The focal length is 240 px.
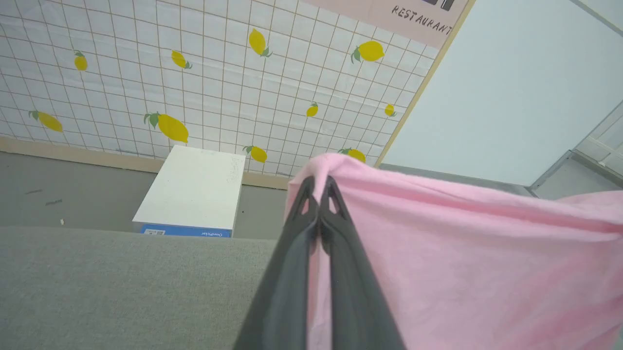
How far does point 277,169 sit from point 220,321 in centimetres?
60.6

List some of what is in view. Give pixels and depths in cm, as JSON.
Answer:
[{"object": "lemon-patterned wall", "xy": [195, 82], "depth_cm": 60.9}]

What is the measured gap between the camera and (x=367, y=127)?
750mm

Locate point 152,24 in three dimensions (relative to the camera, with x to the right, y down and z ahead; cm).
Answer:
(-34.4, -31.1, 51.2)

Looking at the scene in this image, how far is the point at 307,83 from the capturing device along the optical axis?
2.102ft

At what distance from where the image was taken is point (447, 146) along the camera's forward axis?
43.43 inches

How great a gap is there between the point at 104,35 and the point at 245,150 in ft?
1.42

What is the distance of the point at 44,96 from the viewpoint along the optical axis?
0.58 m

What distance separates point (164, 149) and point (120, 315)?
60.3cm

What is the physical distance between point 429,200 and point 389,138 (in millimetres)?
671

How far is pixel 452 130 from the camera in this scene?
3.421ft

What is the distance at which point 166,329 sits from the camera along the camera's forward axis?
23.0 cm

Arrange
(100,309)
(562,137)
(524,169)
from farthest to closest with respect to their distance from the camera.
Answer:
1. (524,169)
2. (562,137)
3. (100,309)

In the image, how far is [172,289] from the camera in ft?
0.86

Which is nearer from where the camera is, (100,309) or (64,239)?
(100,309)

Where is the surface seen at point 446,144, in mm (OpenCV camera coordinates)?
(638, -96, 1094)

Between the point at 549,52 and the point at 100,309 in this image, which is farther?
the point at 549,52

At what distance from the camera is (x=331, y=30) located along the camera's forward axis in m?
0.56
